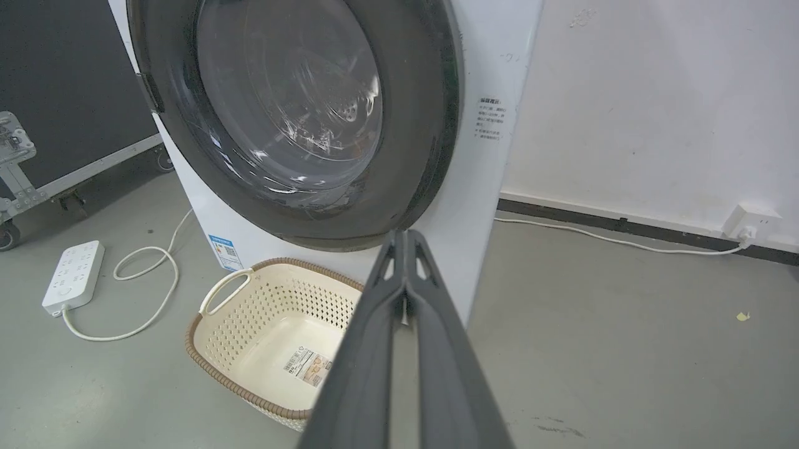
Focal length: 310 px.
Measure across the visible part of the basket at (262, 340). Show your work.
Real size ≈ 26.1 cm
Edges: (239, 395), (297, 260)
Size in pixels = √((297 − 239)² + (395 − 260)²) = 147 px
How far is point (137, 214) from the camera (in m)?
1.033
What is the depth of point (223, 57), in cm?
45.7
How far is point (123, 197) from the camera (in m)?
1.121
